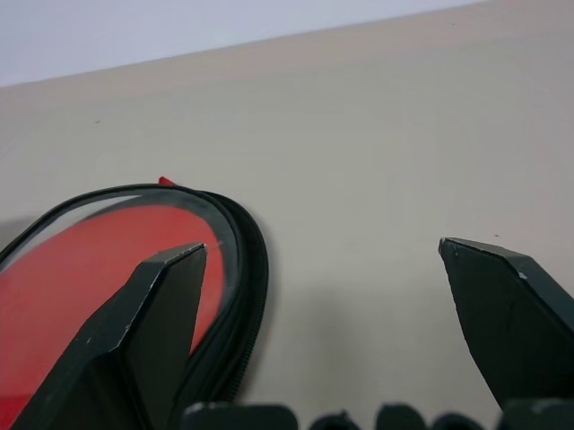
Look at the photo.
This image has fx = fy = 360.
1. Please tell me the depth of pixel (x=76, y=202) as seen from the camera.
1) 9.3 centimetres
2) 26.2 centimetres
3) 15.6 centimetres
2) 26.2 centimetres
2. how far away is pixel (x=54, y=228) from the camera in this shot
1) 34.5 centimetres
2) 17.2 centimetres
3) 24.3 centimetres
3) 24.3 centimetres
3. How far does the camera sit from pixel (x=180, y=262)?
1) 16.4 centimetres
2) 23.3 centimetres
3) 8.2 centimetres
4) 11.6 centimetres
3) 8.2 centimetres
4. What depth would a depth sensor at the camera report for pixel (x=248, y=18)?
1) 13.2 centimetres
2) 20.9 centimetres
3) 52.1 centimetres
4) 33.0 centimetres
3) 52.1 centimetres
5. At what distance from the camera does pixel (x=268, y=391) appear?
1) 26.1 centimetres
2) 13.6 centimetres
2) 13.6 centimetres
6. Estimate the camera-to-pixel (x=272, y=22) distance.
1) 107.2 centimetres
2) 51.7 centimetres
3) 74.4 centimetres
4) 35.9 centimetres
2) 51.7 centimetres
